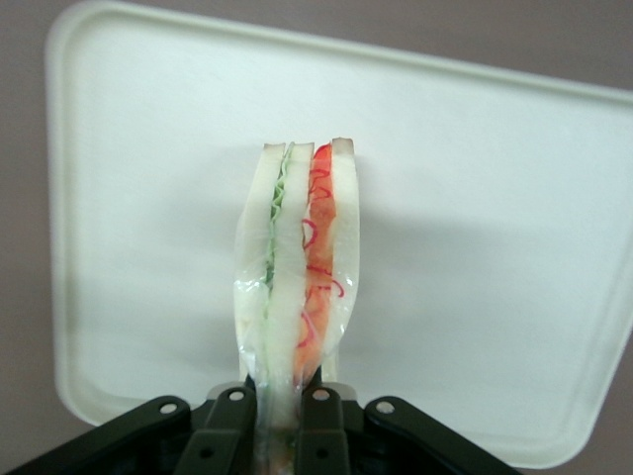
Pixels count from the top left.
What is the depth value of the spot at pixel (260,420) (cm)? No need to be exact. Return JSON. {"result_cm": 12}
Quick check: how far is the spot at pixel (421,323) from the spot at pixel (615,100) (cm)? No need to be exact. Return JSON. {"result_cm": 18}
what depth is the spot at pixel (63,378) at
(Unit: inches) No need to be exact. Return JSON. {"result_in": 10}
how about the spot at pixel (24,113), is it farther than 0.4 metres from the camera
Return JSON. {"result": false}
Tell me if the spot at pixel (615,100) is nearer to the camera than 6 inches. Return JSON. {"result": false}
